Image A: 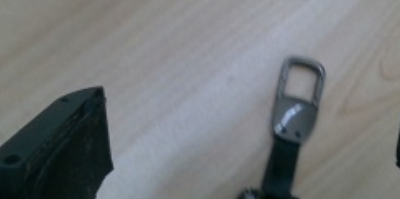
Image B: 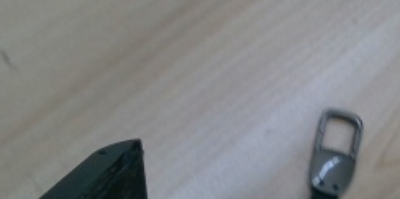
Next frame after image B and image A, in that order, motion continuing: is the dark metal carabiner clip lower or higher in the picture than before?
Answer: higher
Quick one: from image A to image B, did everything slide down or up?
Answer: down
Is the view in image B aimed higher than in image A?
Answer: yes
